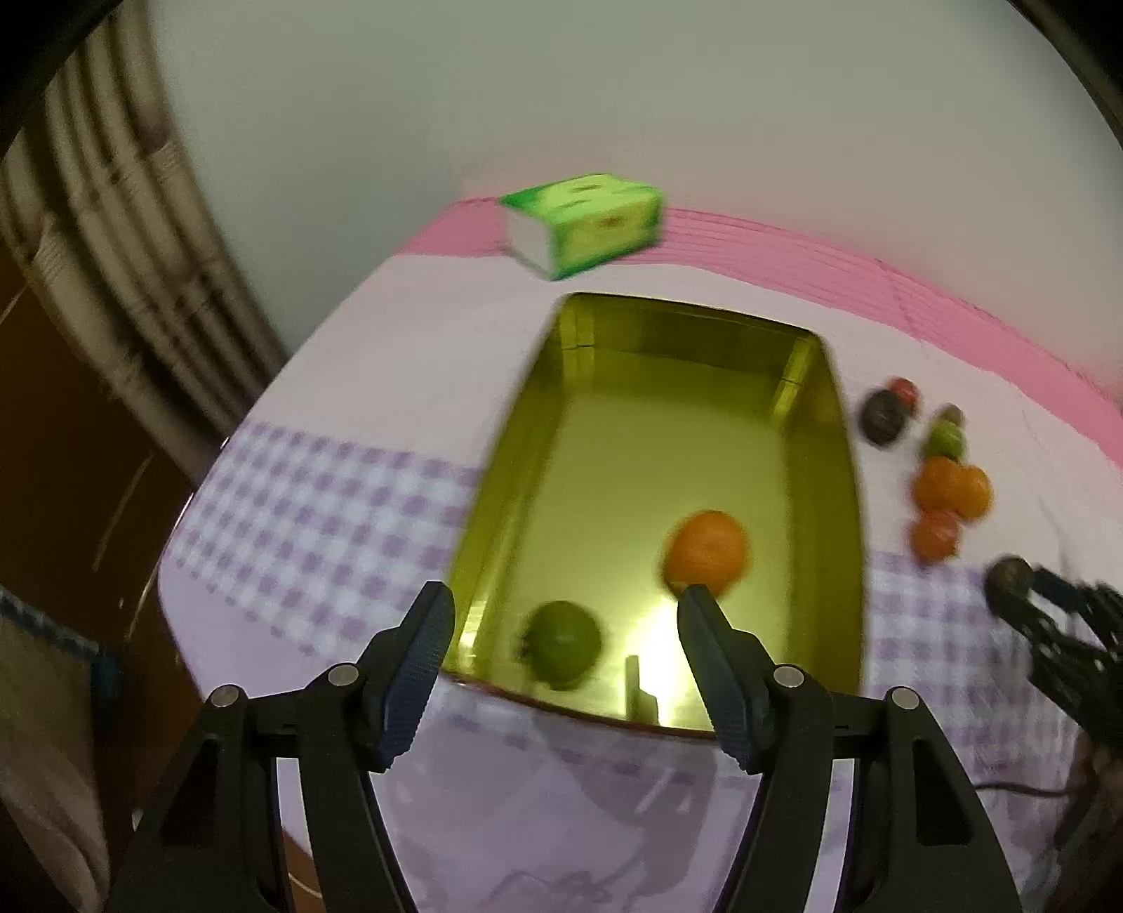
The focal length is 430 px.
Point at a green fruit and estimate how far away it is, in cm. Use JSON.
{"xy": [561, 643], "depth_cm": 16.2}
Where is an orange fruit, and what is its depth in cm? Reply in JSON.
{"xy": [705, 552], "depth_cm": 17.9}
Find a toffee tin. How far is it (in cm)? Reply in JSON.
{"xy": [839, 492], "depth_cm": 19.1}
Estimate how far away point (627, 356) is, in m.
0.288
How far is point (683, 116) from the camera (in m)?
0.336
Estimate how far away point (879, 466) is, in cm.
22.9
